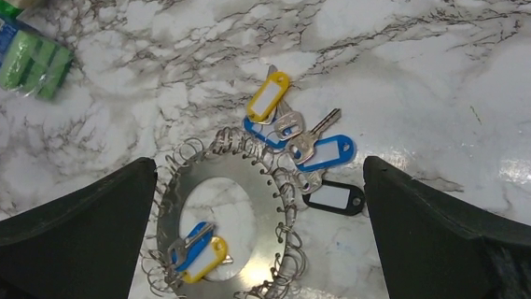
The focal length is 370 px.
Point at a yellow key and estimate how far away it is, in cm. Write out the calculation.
Location: (274, 87)
Opposite edges: (251, 119), (284, 74)
Size in the image = sqrt((284 - 251)**2 + (119 - 74)**2) = 56 px
Physical size ~ 4.8 cm
Distance from the camera = focal length * physical size / size in the image = 370 * 4.8 / 56 = 31.7 cm
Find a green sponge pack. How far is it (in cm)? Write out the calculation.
Location: (28, 64)
Opposite edges: (7, 89), (36, 31)
Size in the image = sqrt((36 - 7)**2 + (89 - 31)**2) = 65 px
Physical size ~ 7.9 cm
Distance from the camera = focal length * physical size / size in the image = 370 * 7.9 / 65 = 45.0 cm
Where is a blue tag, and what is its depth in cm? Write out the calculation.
Location: (337, 149)
Opposite edges: (322, 139), (328, 166)
Size in the image = sqrt((328 - 322)**2 + (166 - 139)**2) = 28 px
Physical size ~ 2.2 cm
Distance from the camera = focal length * physical size / size in the image = 370 * 2.2 / 28 = 29.1 cm
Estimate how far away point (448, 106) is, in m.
0.244
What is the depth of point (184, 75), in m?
0.377
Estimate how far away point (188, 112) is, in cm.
36.3
